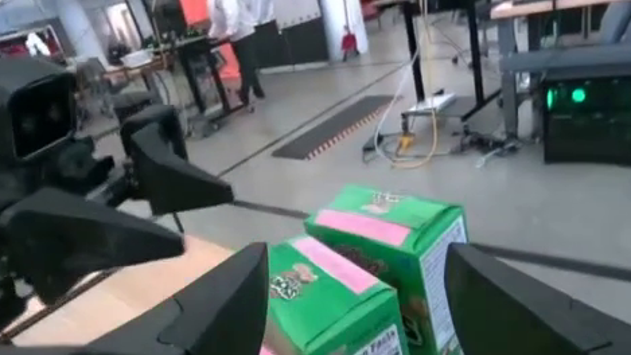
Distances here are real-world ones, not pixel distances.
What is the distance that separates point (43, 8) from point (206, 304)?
598.8 cm

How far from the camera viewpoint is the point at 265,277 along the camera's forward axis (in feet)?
0.32

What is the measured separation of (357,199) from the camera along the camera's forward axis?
0.23 metres

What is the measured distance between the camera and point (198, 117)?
15.318 ft

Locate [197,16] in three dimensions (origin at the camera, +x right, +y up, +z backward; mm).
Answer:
(-1275, 1732, -4735)

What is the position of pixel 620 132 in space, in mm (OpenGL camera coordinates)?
(1633, 241, -2300)

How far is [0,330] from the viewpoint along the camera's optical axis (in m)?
0.21

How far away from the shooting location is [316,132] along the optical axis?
3.76 meters

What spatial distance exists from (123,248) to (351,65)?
5599 mm

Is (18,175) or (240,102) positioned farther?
(240,102)

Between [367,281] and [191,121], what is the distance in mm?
4721

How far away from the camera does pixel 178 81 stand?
4833 millimetres

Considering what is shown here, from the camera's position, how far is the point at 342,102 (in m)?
4.39

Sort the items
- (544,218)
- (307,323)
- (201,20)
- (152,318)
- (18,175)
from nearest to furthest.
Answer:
(152,318), (307,323), (18,175), (544,218), (201,20)

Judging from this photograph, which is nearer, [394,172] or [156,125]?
[156,125]

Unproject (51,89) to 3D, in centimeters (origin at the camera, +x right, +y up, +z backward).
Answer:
(-14.9, 5.0, -24.6)

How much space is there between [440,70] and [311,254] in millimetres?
4353

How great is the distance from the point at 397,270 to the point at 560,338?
5.36 inches

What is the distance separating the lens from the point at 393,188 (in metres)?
2.66

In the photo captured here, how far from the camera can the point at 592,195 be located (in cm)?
213.7

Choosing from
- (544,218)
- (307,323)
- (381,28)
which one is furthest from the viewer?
(381,28)

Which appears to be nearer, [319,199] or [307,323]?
[307,323]

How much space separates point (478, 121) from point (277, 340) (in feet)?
11.07
